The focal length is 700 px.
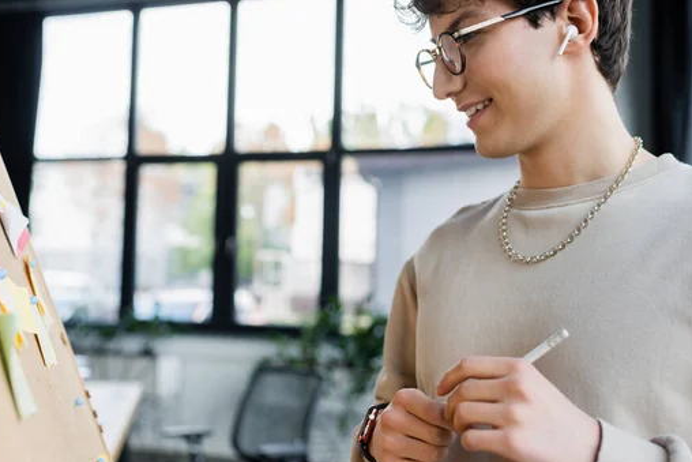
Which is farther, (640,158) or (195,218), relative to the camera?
(195,218)

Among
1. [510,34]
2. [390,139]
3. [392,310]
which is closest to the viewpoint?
[510,34]

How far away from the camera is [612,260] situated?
81 cm

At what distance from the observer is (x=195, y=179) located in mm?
4678

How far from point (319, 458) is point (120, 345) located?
156 cm

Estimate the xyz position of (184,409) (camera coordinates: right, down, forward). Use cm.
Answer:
(-104, 115, 446)

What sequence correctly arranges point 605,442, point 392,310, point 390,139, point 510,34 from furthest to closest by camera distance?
1. point 390,139
2. point 392,310
3. point 510,34
4. point 605,442

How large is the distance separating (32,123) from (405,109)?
8.56ft

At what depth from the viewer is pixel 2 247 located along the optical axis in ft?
2.25

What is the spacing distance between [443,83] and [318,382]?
2719 millimetres

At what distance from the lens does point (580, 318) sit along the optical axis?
801 mm

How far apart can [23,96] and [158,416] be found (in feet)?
7.91

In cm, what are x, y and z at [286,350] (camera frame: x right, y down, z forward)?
(-37, 75, 433)

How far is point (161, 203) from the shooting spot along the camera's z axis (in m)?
4.76

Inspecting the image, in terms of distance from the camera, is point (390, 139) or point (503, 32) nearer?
point (503, 32)

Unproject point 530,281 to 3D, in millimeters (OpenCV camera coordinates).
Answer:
(227, 62, 865)

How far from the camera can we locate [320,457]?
411cm

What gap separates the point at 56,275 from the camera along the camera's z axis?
489 centimetres

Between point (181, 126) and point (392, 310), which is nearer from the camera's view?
point (392, 310)

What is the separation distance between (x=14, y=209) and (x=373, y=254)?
3.65m

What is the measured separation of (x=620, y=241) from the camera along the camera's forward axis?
82cm

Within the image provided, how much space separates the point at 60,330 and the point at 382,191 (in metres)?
3.57

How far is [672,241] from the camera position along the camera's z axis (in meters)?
0.79
